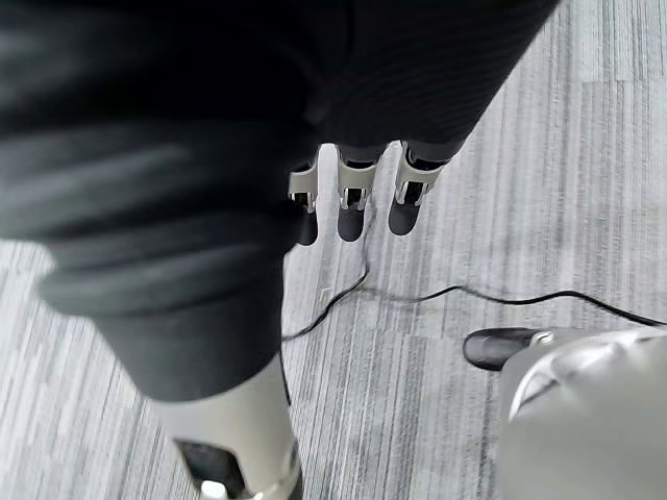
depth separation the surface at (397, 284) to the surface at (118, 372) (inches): 7.2
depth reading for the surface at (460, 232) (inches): 21.7
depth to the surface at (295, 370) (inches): 23.9
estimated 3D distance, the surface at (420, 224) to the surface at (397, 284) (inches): 4.6
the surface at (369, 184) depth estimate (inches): 6.2
